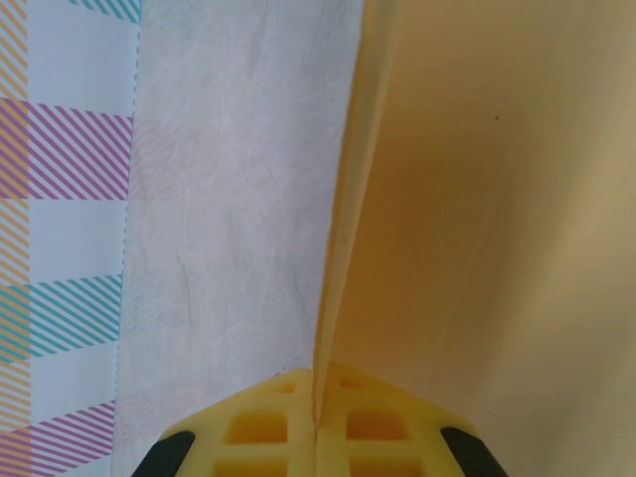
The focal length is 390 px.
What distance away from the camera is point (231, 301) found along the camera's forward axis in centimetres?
26.3

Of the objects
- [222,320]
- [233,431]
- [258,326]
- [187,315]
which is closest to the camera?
[233,431]

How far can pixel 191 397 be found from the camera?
0.315 m

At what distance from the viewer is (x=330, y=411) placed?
0.225 ft

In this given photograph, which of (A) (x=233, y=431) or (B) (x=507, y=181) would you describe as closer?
(A) (x=233, y=431)

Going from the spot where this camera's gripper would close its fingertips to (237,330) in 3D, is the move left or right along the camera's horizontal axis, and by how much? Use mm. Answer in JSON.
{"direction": "left", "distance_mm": 51}

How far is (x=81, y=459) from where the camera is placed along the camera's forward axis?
1.614 ft

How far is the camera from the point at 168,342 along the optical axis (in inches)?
13.36

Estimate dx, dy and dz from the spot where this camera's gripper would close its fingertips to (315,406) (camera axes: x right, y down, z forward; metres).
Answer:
(0.000, -0.005, -0.023)

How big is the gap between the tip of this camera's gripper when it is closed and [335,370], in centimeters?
1.0

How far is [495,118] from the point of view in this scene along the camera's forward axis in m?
0.131

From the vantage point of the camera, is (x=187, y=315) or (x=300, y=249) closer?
(x=300, y=249)

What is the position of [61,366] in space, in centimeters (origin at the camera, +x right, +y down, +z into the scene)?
(-28.3, 14.2, 43.4)

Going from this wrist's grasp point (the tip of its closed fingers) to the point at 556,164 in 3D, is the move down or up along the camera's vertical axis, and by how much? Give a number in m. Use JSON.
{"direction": "up", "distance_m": 0.058}

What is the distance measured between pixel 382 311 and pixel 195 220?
0.584 ft

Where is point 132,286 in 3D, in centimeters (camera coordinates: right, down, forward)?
(-18.2, 4.7, 39.3)

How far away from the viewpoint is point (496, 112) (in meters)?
0.130

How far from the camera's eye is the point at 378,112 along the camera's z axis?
165 millimetres

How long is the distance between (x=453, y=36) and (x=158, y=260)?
0.962 feet

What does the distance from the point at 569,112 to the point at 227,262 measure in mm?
207

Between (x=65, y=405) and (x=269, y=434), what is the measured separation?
49.9 centimetres

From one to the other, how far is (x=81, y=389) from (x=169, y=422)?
18.3cm

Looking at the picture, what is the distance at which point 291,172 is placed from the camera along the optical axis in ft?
0.694

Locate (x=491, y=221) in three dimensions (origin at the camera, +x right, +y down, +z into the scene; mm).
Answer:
(61, -6, 132)

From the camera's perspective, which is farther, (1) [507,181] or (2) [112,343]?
(2) [112,343]

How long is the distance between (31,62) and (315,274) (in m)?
0.321

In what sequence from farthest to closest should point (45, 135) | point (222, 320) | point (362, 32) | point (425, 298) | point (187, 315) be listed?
point (45, 135) → point (187, 315) → point (222, 320) → point (362, 32) → point (425, 298)
